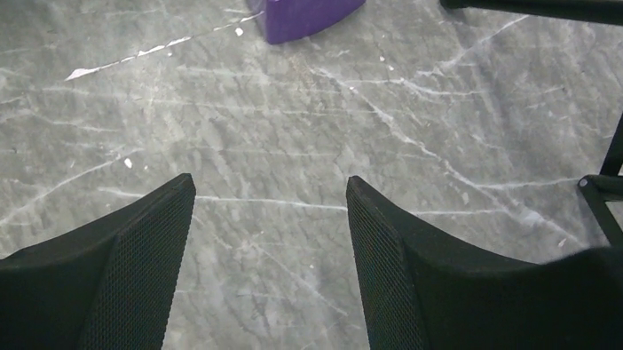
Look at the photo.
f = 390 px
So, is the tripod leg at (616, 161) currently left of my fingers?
no
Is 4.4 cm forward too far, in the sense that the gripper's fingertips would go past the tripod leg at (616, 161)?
no
